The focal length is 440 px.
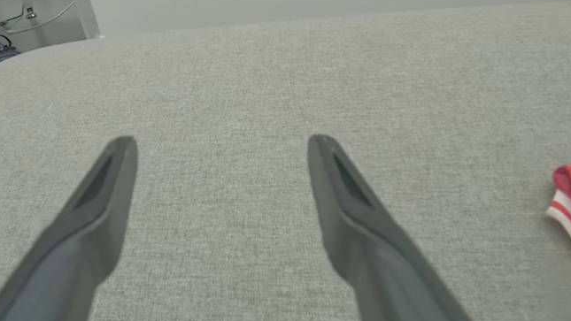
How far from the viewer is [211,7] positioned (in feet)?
2.185

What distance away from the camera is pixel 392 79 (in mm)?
323

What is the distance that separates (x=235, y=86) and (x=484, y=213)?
0.183 meters

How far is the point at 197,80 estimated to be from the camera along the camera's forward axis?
0.337m

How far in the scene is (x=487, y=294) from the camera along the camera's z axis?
20.4cm

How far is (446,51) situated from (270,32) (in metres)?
0.153

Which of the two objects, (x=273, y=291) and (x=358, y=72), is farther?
(x=358, y=72)

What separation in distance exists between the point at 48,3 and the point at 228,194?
1.740 meters

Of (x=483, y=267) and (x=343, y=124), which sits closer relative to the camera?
(x=483, y=267)

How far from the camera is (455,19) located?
0.408 metres

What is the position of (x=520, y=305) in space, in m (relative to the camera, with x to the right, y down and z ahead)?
(0.095, 0.059, 0.201)

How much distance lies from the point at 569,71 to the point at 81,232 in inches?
13.56

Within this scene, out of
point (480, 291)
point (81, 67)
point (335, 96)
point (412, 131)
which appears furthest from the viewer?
point (81, 67)

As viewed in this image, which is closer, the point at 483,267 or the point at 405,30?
the point at 483,267

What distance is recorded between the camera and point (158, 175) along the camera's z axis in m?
0.259

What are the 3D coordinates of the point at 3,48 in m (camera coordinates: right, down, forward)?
(-0.917, -0.366, 1.251)

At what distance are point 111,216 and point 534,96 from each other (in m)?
0.294

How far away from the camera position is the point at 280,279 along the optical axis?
21.0 cm

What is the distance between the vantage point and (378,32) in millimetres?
390

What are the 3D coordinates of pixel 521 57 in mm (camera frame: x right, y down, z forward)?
(168, -76, 338)

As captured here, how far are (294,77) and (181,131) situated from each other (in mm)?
99

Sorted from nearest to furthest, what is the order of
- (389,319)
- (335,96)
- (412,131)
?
(389,319)
(412,131)
(335,96)

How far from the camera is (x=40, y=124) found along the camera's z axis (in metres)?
0.309
